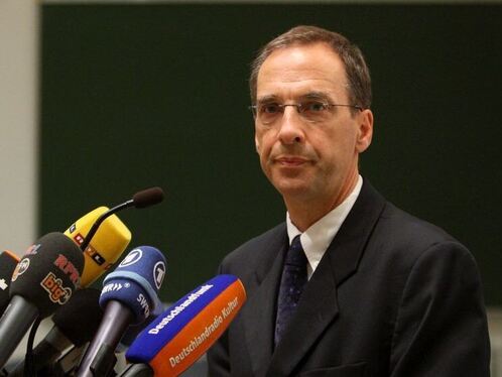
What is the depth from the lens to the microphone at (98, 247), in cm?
395.0
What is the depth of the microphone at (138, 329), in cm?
397.9
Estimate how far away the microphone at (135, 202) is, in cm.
388.3
